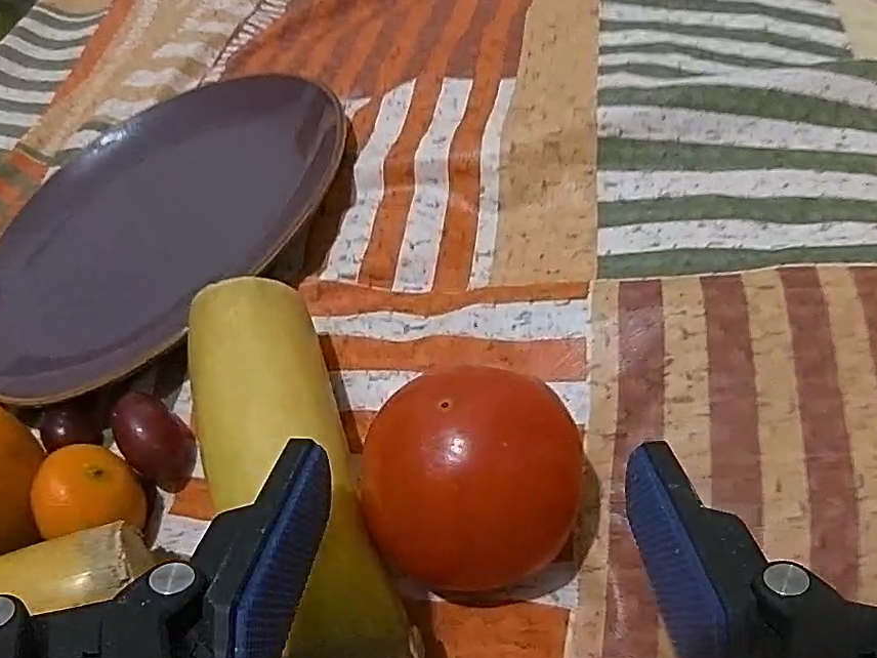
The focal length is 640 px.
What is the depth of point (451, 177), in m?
0.219
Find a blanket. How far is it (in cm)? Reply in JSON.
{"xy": [748, 137], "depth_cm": 20.9}
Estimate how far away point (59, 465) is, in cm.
14.3
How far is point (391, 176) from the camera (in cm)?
22.3
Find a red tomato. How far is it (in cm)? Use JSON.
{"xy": [469, 474], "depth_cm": 11.5}
